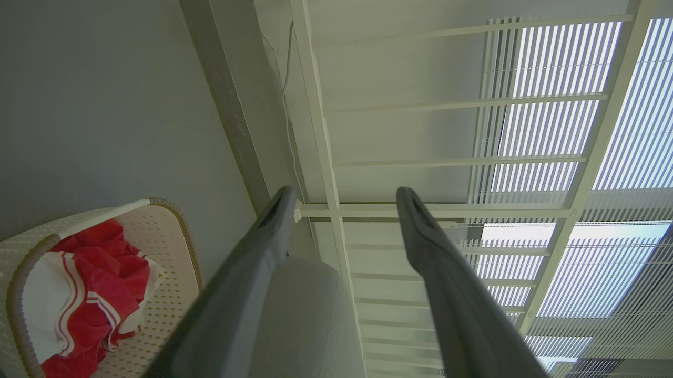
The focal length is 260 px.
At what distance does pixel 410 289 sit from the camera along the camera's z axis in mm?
1222

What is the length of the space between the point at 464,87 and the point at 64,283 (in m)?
1.004

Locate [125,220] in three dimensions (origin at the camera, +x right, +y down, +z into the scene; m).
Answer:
(-0.343, 0.065, 0.408)

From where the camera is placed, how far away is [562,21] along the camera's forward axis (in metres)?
0.645

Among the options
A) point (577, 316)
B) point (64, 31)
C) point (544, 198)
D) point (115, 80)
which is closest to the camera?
point (64, 31)

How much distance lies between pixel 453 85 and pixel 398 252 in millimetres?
710

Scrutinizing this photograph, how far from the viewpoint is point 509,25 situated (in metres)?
0.686

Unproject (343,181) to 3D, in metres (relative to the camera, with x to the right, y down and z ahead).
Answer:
(0.031, 0.004, 1.059)

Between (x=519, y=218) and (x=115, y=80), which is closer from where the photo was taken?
(x=115, y=80)

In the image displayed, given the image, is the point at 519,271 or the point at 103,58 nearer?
the point at 103,58

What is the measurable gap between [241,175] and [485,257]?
1.006 metres

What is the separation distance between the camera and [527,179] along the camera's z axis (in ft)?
2.853

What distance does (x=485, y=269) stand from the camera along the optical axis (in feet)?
3.534

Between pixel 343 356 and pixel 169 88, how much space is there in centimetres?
73.9

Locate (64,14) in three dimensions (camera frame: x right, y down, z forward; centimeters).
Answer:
(-41.3, -25.2, 35.8)

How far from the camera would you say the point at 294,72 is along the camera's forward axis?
94.4 cm

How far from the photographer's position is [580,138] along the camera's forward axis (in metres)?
0.753

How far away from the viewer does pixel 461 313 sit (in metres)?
0.058

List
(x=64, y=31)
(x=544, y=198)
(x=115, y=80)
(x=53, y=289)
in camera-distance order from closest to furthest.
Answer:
1. (x=53, y=289)
2. (x=64, y=31)
3. (x=115, y=80)
4. (x=544, y=198)

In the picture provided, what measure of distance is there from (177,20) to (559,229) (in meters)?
1.297

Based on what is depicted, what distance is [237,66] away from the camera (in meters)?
0.683

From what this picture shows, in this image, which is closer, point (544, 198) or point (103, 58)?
point (103, 58)

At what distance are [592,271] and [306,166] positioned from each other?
133.6 centimetres
